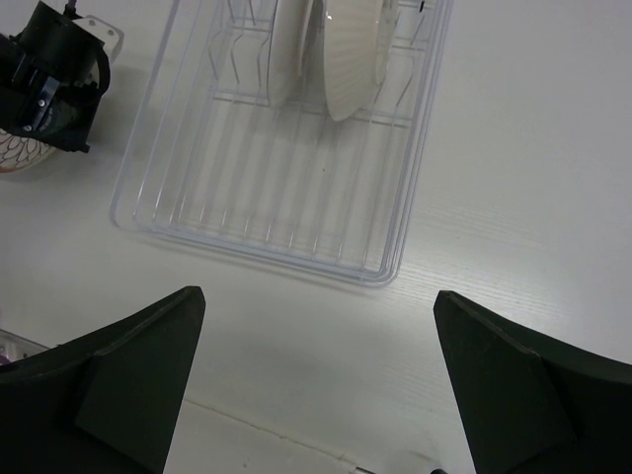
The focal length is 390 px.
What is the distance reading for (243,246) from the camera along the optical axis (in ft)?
1.612

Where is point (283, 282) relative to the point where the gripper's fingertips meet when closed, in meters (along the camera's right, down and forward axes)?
(-0.046, 0.029, 0.330)

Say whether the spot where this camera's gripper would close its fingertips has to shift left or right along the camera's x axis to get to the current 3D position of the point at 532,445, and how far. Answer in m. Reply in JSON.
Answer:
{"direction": "right", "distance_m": 0.047}

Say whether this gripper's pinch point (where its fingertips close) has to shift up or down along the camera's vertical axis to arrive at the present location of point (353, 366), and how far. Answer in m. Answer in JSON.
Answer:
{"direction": "down", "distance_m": 0.124}

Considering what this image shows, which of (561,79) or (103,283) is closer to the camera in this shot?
(561,79)

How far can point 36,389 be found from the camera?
6.3 centimetres

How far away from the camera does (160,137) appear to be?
0.536m

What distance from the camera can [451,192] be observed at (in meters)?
0.468

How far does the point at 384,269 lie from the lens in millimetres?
465

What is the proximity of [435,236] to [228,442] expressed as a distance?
1.134 ft

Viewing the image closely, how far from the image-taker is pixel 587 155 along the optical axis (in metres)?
0.454

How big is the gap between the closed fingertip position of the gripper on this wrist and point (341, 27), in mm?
266

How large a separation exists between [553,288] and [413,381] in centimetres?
19.0

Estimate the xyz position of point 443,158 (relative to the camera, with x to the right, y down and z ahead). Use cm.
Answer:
(14.8, -10.2, 47.6)

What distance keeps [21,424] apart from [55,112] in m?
0.446

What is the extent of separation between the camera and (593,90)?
465mm

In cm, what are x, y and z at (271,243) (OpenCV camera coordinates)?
(-6.6, 0.2, 49.0)

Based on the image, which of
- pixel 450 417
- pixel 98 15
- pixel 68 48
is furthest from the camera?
pixel 98 15

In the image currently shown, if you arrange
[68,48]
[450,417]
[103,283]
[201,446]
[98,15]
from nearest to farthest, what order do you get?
[68,48]
[450,417]
[201,446]
[103,283]
[98,15]

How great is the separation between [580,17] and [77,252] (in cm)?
72.2

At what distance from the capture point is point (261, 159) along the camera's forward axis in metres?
0.510

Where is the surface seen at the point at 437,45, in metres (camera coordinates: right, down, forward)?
(0.149, -0.254, 0.499)

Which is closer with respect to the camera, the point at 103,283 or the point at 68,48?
the point at 68,48

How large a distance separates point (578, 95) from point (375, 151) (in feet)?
0.830

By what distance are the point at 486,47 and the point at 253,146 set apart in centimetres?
32.5

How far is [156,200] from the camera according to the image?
52.1cm

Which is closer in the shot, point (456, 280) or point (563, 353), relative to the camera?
point (563, 353)
